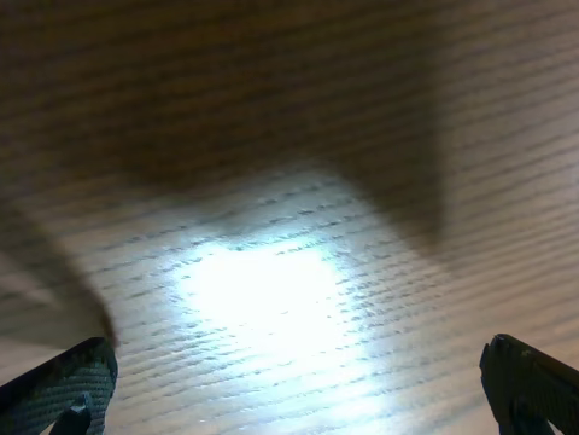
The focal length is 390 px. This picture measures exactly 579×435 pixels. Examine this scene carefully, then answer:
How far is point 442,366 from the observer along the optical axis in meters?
0.131

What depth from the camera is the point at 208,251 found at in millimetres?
95

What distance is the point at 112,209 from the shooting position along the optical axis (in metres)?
0.086

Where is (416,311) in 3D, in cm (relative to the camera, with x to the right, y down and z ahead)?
(3.8, 2.8, 11.7)

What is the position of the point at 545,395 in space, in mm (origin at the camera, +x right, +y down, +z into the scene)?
(48, 33, 71)

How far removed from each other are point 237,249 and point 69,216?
0.037 metres

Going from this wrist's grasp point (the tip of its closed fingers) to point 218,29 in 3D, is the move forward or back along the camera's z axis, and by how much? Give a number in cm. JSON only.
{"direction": "back", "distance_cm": 2.1}

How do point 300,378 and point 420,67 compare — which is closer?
point 420,67

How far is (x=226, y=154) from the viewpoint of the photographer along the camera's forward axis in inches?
3.36

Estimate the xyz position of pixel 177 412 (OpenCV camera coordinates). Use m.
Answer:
(-0.033, 0.058, 0.116)

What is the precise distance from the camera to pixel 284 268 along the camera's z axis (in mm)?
101

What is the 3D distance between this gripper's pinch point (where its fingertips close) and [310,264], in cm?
2.3

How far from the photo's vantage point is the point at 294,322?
0.109 metres

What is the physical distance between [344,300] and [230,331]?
3.2 centimetres

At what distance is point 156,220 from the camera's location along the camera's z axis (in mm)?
89

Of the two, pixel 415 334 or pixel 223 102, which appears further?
pixel 415 334

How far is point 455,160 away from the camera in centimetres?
9.7

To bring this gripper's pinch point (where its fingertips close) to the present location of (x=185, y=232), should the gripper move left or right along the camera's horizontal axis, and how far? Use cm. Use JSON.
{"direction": "left", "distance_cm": 2.6}

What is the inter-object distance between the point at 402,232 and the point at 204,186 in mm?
53

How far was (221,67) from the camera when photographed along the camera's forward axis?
0.255 feet

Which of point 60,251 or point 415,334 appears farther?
point 415,334

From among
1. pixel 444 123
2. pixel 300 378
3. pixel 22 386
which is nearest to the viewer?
pixel 22 386

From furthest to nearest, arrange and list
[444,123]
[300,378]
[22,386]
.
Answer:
[300,378] → [444,123] → [22,386]

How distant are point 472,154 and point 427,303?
0.152 feet

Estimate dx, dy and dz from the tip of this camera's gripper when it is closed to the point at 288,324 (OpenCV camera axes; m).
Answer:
(-0.002, -0.004, 0.014)

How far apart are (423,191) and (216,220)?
52mm
